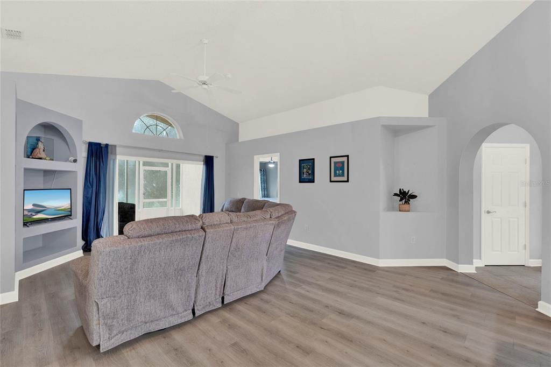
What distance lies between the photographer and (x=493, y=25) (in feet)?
10.1

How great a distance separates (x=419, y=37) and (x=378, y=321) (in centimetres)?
334

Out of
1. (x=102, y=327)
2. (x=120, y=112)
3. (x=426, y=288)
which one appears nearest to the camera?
(x=102, y=327)

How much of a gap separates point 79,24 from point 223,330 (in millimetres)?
3909

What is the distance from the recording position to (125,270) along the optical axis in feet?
6.48

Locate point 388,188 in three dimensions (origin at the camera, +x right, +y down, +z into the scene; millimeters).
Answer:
(1971, 80, 4535)

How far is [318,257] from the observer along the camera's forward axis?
469 centimetres

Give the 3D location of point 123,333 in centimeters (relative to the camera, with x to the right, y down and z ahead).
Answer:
(-121, 119, 207)

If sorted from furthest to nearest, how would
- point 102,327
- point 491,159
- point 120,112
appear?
point 120,112 > point 491,159 > point 102,327

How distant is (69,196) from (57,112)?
4.64ft

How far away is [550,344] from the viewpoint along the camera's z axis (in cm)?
214

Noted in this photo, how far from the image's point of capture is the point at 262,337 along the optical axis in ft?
7.31

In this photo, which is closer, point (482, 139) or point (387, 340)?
point (387, 340)

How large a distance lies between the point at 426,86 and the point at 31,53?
5.94 m

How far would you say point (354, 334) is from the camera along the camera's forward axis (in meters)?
2.27

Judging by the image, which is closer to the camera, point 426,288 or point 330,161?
point 426,288

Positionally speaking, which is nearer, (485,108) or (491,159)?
(485,108)

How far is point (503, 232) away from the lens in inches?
166

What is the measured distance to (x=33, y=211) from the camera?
12.8ft

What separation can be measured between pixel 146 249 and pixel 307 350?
149 cm

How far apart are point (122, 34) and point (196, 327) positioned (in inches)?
149

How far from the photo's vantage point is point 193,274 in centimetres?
241

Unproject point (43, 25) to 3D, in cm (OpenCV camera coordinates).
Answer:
(-277, -190, 312)
